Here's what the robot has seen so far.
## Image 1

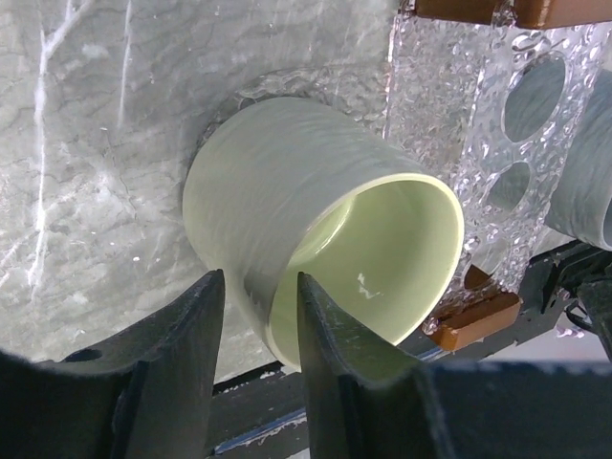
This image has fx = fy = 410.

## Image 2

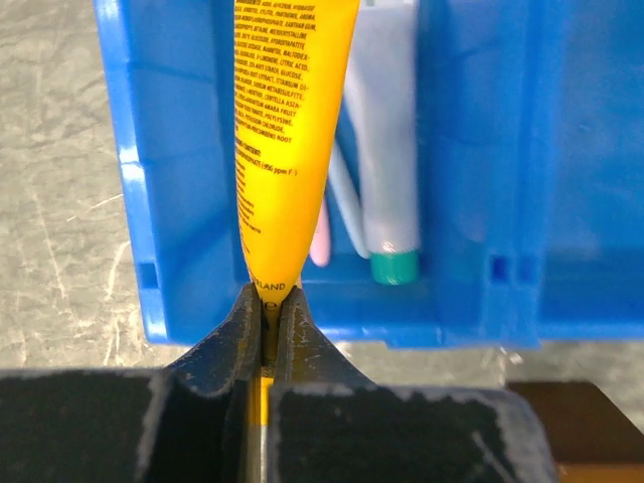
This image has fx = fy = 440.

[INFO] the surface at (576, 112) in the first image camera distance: 0.210 meters.
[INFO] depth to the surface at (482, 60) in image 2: 0.168 meters.
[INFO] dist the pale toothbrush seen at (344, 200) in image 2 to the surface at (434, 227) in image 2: 0.054 meters.
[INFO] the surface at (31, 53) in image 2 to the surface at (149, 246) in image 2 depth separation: 0.087 meters.
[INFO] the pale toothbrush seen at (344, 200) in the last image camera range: 0.264 meters.
